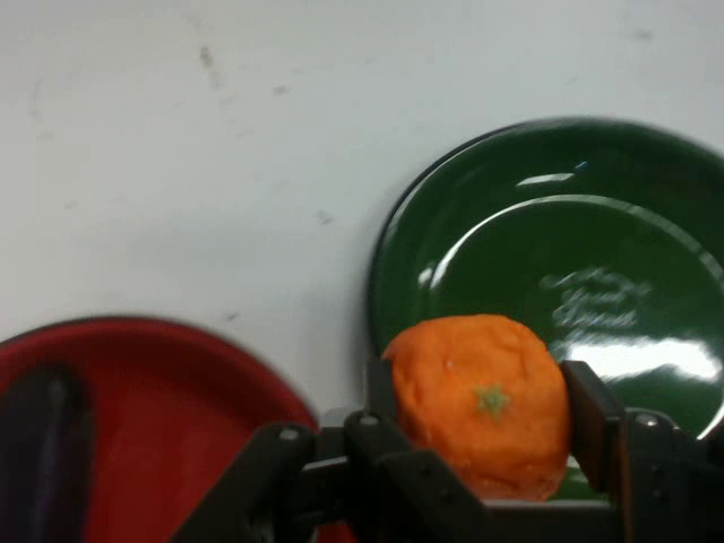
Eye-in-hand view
**Question:** depth from camera for the spot at pixel (328, 71)
Answer in a sentence.
**Answer:** It's about 44.6 centimetres away.

**Question:** What's the distance to the red plate near (171, 407) from the camera position? Tell me briefly.
**Answer:** Roughly 34.6 centimetres from the viewpoint.

**Question:** nearer the camera? the spot at pixel (214, 350) or the spot at pixel (406, 171)
Answer in a sentence.
**Answer:** The spot at pixel (214, 350) is nearer the lens.

**Question:** How far is the green plate near (533, 216) from where the picture was taken? Tell me briefly.
**Answer:** Roughly 38.0 centimetres from the viewpoint.

